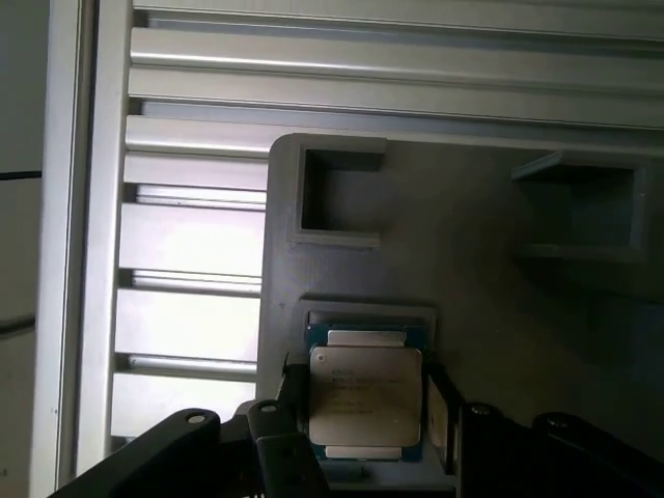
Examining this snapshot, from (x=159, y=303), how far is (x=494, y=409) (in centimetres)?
14.8

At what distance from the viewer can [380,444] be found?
0.506ft

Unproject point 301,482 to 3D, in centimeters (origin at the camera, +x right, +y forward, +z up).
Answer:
(-0.6, 8.1, -4.5)

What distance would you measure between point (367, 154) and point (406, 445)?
110mm

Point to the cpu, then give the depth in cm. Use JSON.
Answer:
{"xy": [365, 389], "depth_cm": 15.3}

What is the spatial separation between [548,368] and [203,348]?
0.157 meters

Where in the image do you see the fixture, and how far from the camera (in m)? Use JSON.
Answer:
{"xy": [467, 260], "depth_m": 0.181}

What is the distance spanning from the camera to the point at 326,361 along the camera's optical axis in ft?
0.504

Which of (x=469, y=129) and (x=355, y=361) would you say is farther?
(x=469, y=129)

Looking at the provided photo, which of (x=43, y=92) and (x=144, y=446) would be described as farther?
(x=43, y=92)

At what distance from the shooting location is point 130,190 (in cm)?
18.9

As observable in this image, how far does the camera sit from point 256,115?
0.615ft

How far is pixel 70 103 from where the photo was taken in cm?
18.6

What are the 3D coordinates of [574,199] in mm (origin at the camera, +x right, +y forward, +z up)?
(105, 177, 24)

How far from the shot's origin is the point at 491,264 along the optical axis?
0.592 feet

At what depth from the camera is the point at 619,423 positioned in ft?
0.600

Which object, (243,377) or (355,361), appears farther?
(243,377)

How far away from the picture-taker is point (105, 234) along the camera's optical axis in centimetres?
18.8

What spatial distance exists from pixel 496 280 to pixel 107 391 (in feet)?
0.611
